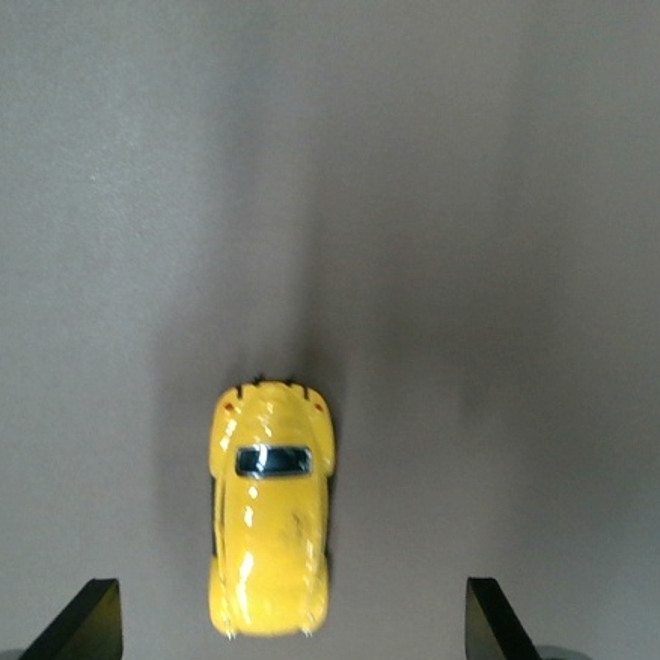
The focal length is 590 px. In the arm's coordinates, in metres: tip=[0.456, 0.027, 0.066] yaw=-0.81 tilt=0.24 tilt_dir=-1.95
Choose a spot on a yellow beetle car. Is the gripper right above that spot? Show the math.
Yellow beetle car: at (271, 437)
Spot straight below the gripper: (289, 517)
Offset right in the image ≈ -0.004 m
Offset up in the image ≈ 0.027 m
Image right, in the arm's axes = (cos(yaw), sin(yaw)) = (cos(-0.81), sin(-0.81)) = (0.689, -0.724)
Image up, in the arm's axes = (-sin(yaw), cos(yaw)) = (0.724, 0.689)
Move = offset right × image right + offset up × image up = -0.004 × (0.689, -0.724) + 0.027 × (0.724, 0.689) = (0.017, 0.021) m
New position = tip + move = (0.456, 0.027) + (0.017, 0.021) = (0.473, 0.048) m
Length of the move = √(0.017² + 0.021²) = 0.027 m
Lined up (within 0.02 m)? 0.027 ≥ 0.02, so no
